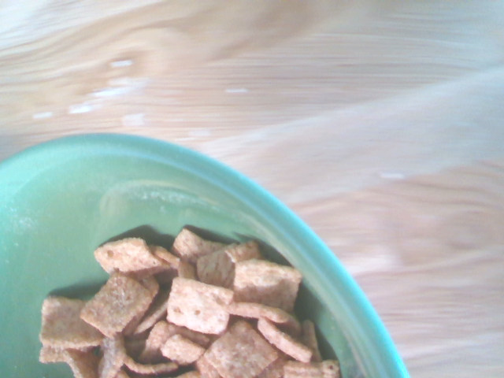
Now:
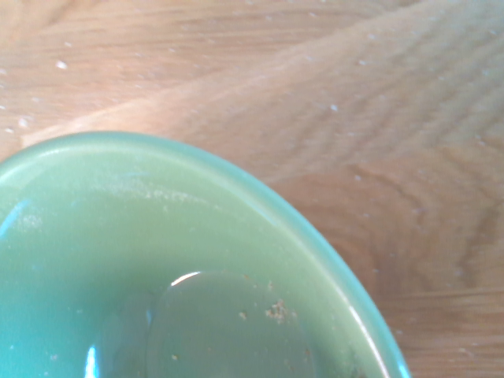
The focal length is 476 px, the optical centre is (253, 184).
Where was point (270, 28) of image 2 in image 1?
[417, 71]
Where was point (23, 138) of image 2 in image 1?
[197, 144]
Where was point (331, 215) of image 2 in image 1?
[468, 191]
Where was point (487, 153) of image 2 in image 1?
out of view
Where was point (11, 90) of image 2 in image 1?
[185, 107]
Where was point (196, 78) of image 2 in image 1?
[359, 101]
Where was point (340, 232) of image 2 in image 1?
[476, 202]
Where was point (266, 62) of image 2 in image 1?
[415, 92]
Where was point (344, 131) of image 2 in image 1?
[473, 137]
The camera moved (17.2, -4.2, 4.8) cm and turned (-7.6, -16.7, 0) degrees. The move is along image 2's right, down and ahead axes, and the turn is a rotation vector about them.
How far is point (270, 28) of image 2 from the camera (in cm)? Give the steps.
In image 1: (417, 71)
Lens distortion: small
Without the rotation = (417, 71) rotated by (7.6, 16.7, 0) degrees = (608, -25)
Disparity in x = 608 - 270 = 338 px
Pixels from centre = 608 - 253 = 355 px
Depth = (focal length × move right - pixels from centre × move ahead) / disparity = (476 × 17.2 - 355 × 4.8) / 338 = (8187.2 - 1704) / 338 = 6483.2 / 338 = 19.2 cm
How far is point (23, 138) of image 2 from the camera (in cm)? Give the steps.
In image 1: (197, 144)
Lens distortion: small
Without the rotation = (197, 144) rotated by (7.6, 16.7, 0) degrees = (337, 78)
Disparity in x = 337 - 23 = 314 px
Pixels from centre = 337 - 253 = 84 px
Depth = (focal length × move right - pixels from centre × move ahead) / disparity = (476 × 17.2 - 84 × 4.8) / 314 = (8187.2 - 403.2) / 314 = 7784 / 314 = 24.8 cm
